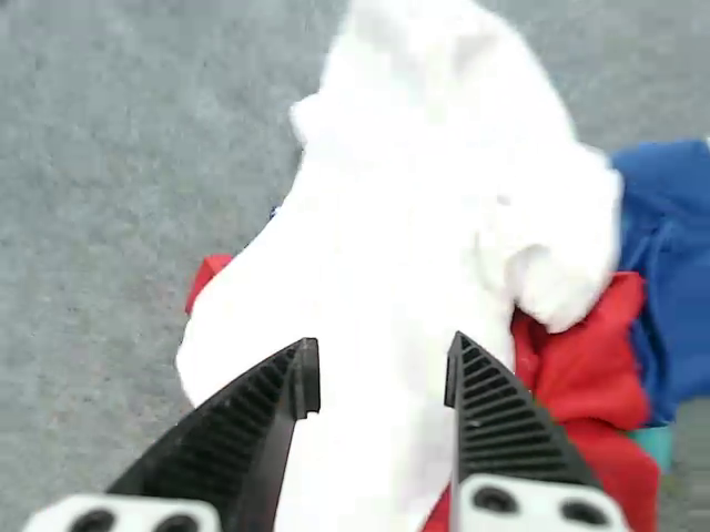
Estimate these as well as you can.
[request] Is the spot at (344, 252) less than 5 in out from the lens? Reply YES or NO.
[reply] NO
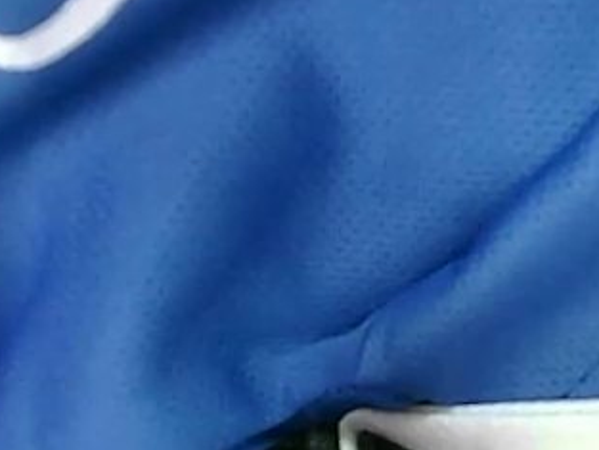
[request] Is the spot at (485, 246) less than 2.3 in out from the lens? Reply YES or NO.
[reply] NO
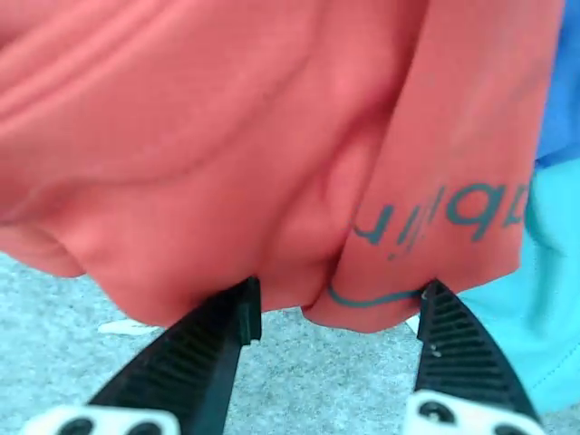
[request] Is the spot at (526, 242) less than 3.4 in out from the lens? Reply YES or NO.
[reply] NO
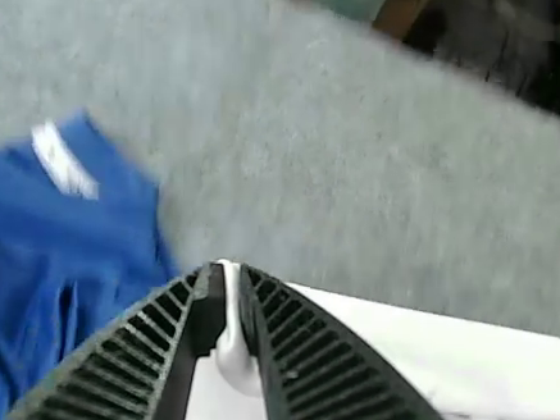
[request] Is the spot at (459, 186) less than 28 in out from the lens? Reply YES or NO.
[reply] YES
